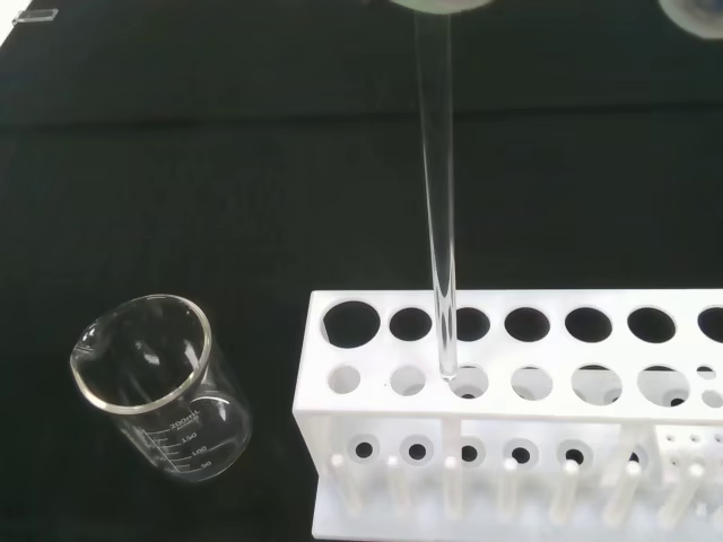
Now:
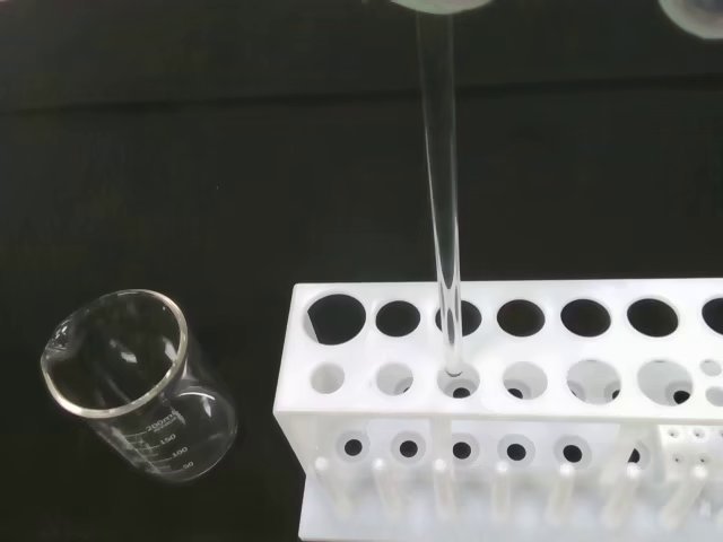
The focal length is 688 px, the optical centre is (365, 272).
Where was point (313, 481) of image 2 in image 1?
[326, 480]
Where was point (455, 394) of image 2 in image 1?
[465, 396]
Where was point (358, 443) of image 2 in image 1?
[369, 446]
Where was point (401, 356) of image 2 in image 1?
[414, 359]
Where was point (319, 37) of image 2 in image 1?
[330, 60]
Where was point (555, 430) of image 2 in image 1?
[558, 434]
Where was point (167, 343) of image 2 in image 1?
[189, 347]
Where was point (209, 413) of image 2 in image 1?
[224, 418]
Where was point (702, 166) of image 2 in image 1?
[697, 186]
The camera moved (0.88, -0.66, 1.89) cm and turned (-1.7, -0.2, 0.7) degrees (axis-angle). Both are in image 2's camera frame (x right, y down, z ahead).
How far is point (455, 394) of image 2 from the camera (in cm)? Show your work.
In image 1: (465, 396)
Lens distortion: small
With the camera's turn undone = (465, 396) rotated by (1.7, 0.2, -0.7) degrees = (468, 374)
Shift in y = 374 − 394 = -20 px
Pixels from centre = 374 − 272 = 102 px
Depth = (focal length × move down − pixels from centre × move ahead) ÷ shift = (688 × (-0.66) − 102 × 1.89) ÷ (-20) = (-454.08 − 192.78) ÷ (-20) = -646.86 ÷ (-20) = 32.3 cm
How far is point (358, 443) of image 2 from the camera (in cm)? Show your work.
In image 1: (369, 446)
Lens distortion: small
With the camera's turn undone = (369, 446) rotated by (1.7, 0.2, -0.7) degrees = (373, 424)
Shift in y = 424 − 443 = -19 px
Pixels from centre = 424 − 272 = 152 px
Depth = (focal length × move down − pixels from centre × move ahead) ÷ shift = (688 × (-0.66) − 152 × 1.89) ÷ (-19) = (-454.08 − 287.28) ÷ (-19) = -741.36 ÷ (-19) = 39.0 cm
